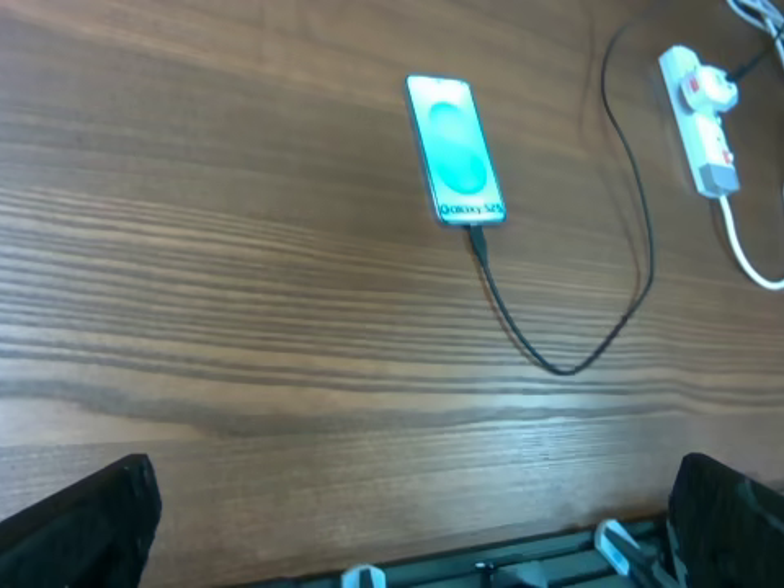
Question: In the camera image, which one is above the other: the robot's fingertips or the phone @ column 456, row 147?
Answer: the phone @ column 456, row 147

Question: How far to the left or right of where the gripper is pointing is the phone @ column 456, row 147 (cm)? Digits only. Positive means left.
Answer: -3.3

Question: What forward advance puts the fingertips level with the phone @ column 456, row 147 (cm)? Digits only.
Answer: 41.3

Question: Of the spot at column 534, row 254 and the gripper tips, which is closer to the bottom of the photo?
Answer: the gripper tips

